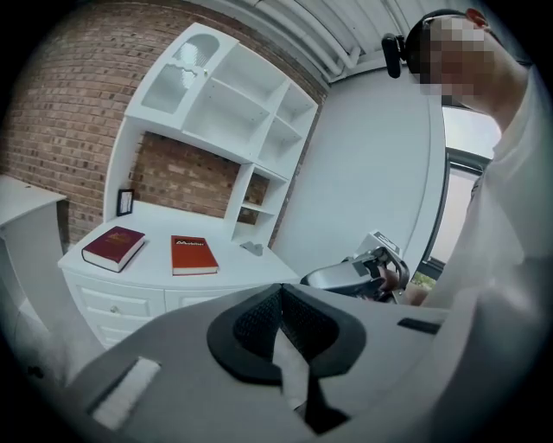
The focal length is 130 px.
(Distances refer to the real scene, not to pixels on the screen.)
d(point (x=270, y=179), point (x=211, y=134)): 53.5cm
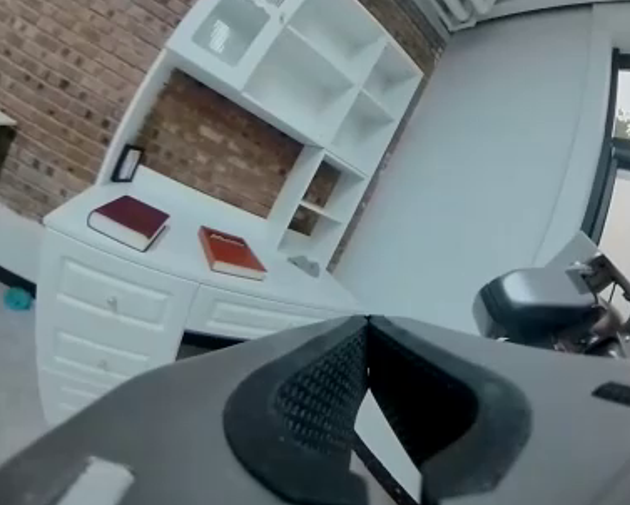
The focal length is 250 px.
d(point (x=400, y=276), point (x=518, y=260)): 58.5cm
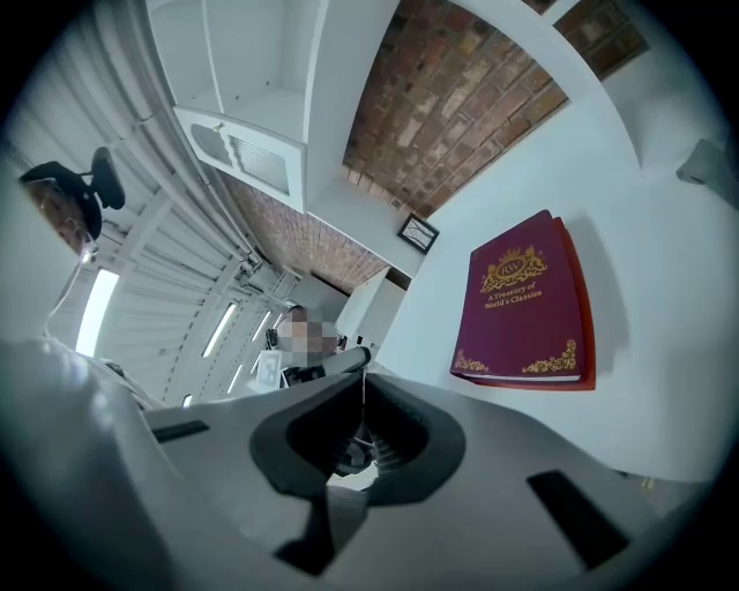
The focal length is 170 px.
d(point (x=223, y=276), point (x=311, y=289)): 172.2cm
